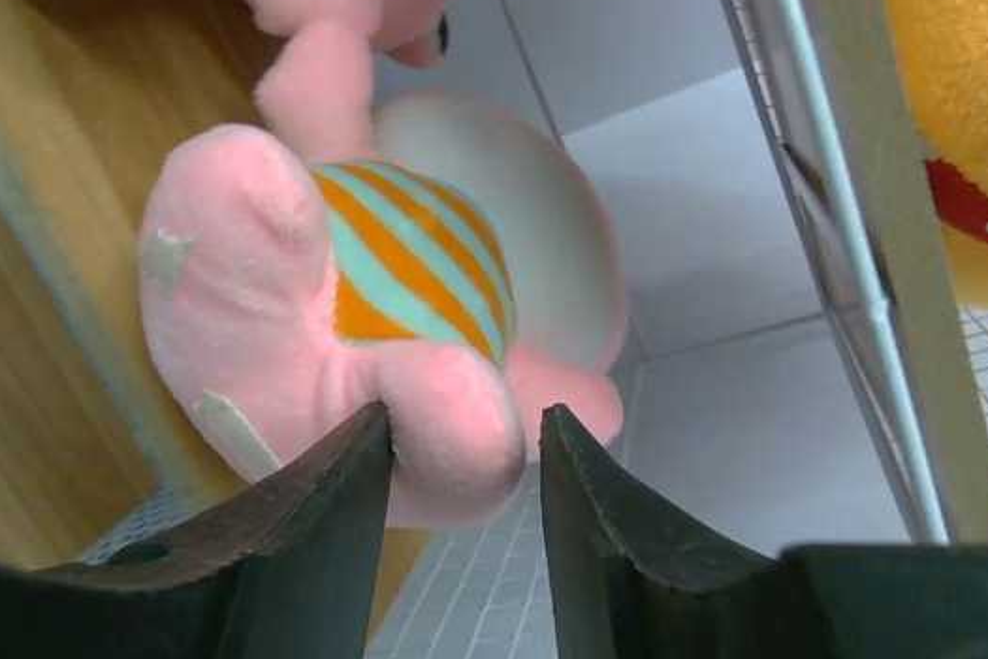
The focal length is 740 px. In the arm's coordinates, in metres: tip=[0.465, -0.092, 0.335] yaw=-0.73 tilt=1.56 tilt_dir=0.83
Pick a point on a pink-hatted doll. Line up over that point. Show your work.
Pink-hatted doll: at (409, 257)
Going straight down, the gripper lands at: (462, 419)
Gap right in the image ≈ -0.010 m
Gap up in the image ≈ 0.041 m
Image right, in the arm's axes = (cos(yaw), sin(yaw)) = (cos(-0.73), sin(-0.73)) = (0.745, -0.667)
Image up, in the arm's axes = (-sin(yaw), cos(yaw)) = (0.667, 0.745)
Move = gap right * image right + gap up * image up = -0.010 * (0.745, -0.667) + 0.041 * (0.667, 0.745) = (0.020, 0.037) m
Target = tip + move = (0.465, -0.092) + (0.020, 0.037) = (0.485, -0.055) m
Distance to move = sqrt(0.020^2 + 0.037^2) = 0.042 m
Lined up already (within 0.02 m)? 0.042 >= 0.02, so no
